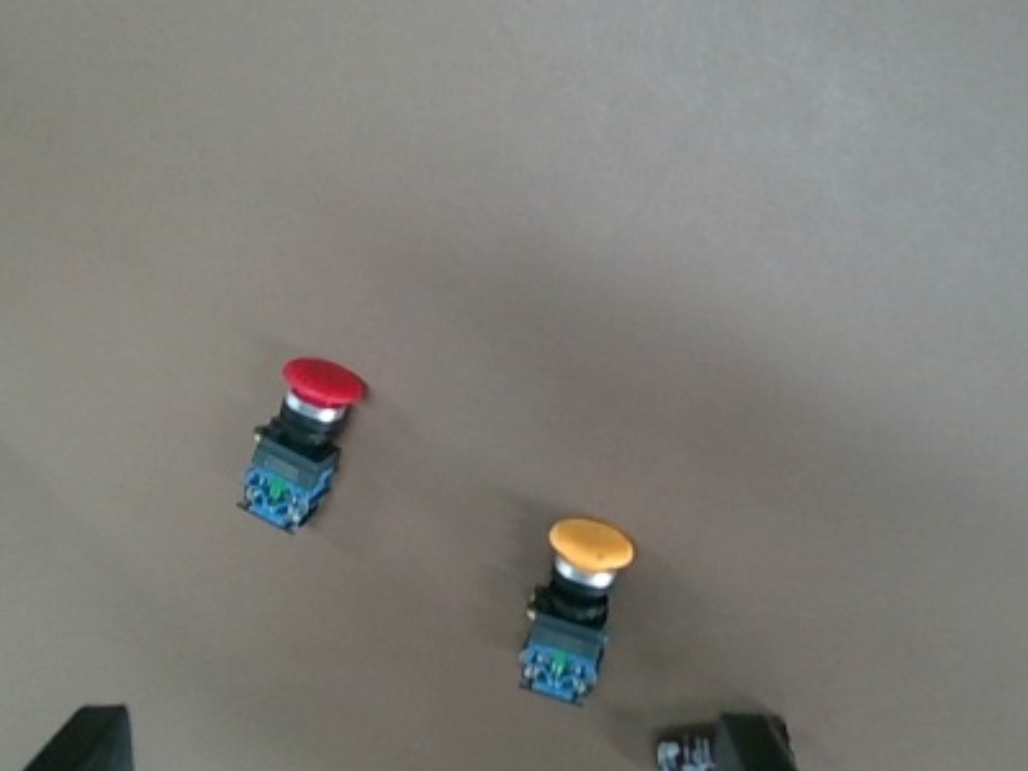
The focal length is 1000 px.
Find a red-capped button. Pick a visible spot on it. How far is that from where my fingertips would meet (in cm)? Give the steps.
Where the fingertips would meet: pixel (434, 738), depth: about 16.4 cm
Red-capped button: pixel (325, 384), depth: about 46.4 cm
Forward = object depth - fingertip depth = 46.4 - 16.4 = 30.0 cm
Right of the fingertips: about -7.0 cm
Down from the fingertips: about -5.6 cm
Straight-line distance = sqrt(forward^2 + right^2 + down^2) = sqrt(30.0^2 + (-7.0)^2 + (-5.6)^2) = 31.3 cm
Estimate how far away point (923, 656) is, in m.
0.448
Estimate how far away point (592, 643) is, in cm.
45.3
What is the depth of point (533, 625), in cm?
45.8
